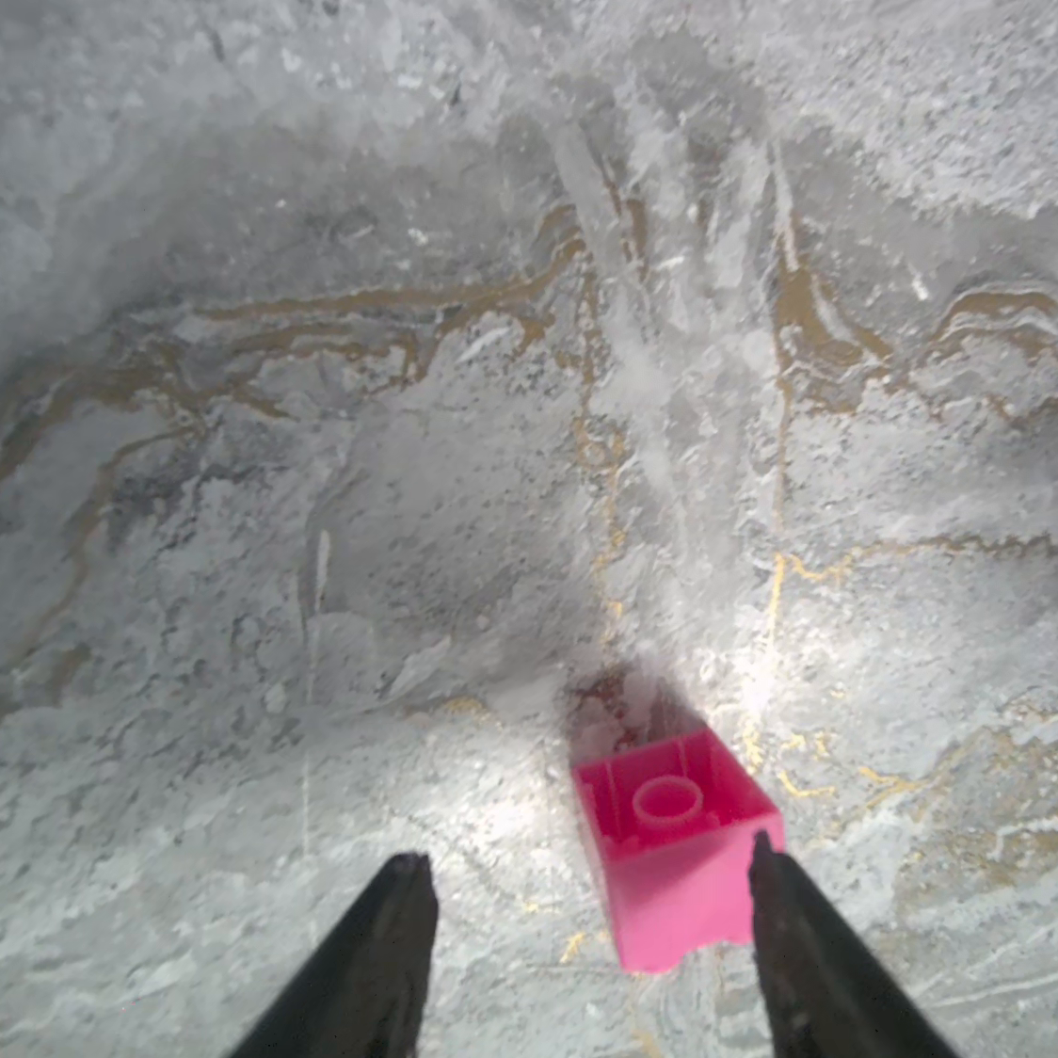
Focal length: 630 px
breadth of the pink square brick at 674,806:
3.2 centimeters.
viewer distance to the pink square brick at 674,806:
11.4 centimeters.
